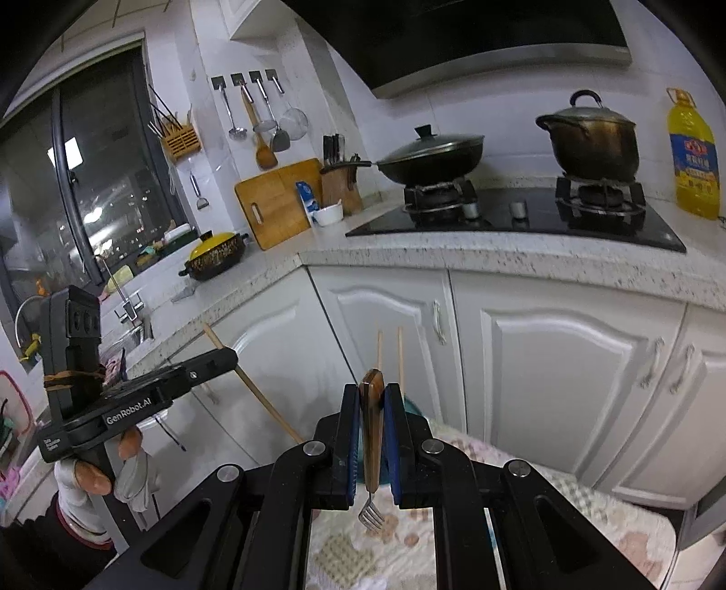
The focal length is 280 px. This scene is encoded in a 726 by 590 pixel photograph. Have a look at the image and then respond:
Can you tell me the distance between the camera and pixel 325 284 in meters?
0.786

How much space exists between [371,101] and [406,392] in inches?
43.69

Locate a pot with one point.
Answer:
(590, 135)

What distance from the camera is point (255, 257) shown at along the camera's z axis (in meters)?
0.934

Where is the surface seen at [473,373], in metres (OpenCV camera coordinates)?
(0.243, 0.117, 0.596)

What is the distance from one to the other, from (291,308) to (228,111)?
0.805 metres

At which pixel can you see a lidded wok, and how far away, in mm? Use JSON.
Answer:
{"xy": [431, 156], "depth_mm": 566}

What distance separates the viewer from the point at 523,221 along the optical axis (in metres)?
0.421

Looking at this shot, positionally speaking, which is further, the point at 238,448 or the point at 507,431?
the point at 238,448

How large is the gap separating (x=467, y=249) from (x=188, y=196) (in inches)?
44.04

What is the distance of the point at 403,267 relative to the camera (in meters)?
0.554

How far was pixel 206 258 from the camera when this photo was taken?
84.5 cm

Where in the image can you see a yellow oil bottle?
[694,154]

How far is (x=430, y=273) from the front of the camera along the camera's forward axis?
1.700 feet

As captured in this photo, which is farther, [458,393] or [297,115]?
[297,115]

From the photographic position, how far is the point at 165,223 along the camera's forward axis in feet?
3.042

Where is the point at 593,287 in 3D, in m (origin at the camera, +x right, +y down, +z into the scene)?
(0.335, -0.051, 0.309)

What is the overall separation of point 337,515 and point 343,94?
4.503ft

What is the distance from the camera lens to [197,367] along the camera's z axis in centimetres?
17.0

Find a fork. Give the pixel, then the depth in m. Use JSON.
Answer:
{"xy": [371, 435], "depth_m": 0.114}

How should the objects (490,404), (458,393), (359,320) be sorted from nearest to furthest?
(490,404) → (458,393) → (359,320)

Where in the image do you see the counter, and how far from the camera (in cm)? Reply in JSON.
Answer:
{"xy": [453, 253], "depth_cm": 43.2}
